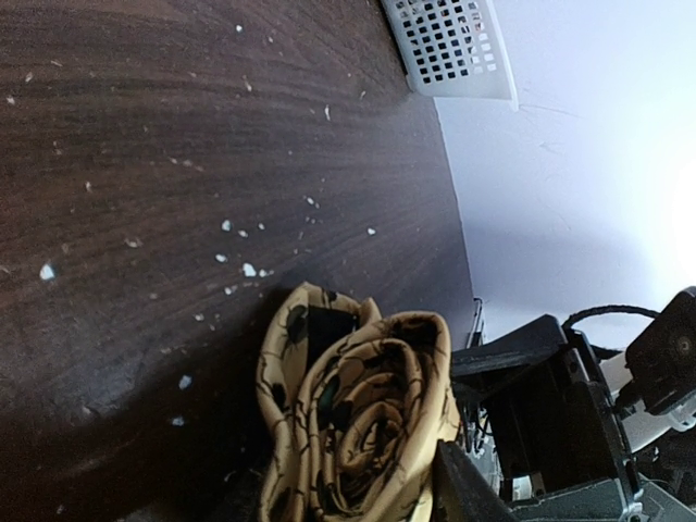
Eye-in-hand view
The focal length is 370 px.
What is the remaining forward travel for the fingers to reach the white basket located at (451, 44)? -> 11.9 in from the fingertips.
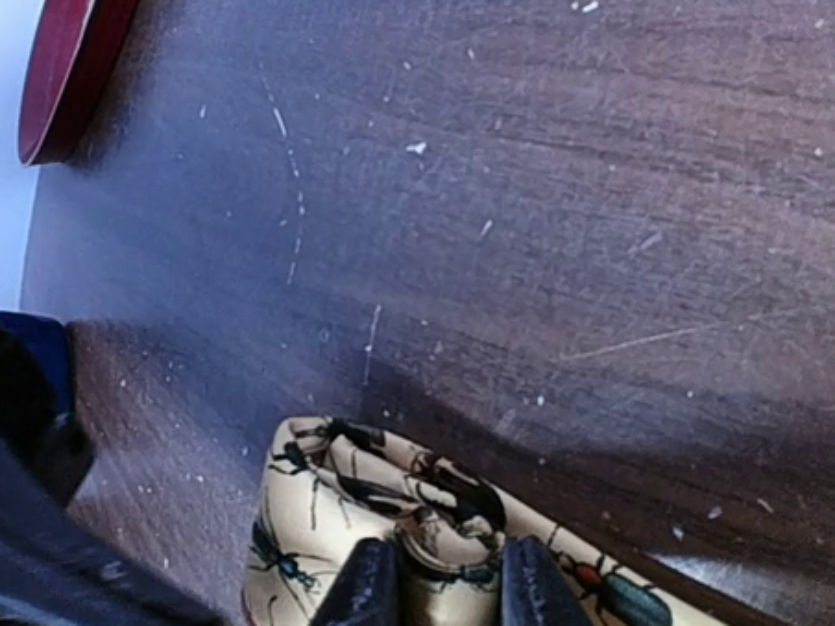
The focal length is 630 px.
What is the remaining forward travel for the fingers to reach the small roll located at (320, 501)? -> 0.3 in from the fingertips.
